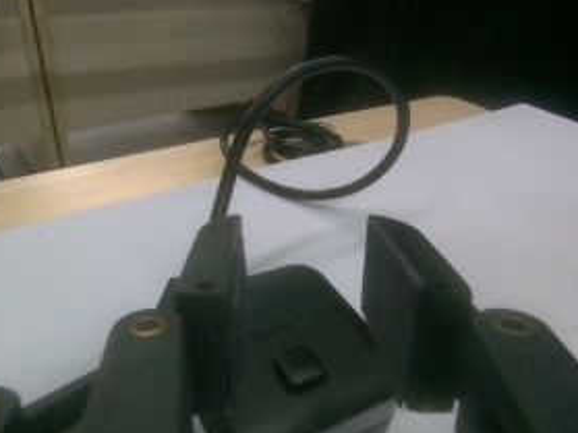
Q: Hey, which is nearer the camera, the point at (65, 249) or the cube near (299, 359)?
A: The cube near (299, 359)
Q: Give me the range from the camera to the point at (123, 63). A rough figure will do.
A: ~134 centimetres
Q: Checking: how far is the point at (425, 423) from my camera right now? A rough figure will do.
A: ~18 centimetres
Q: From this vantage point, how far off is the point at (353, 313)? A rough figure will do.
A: ~15 centimetres
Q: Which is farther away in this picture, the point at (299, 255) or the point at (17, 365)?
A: The point at (299, 255)
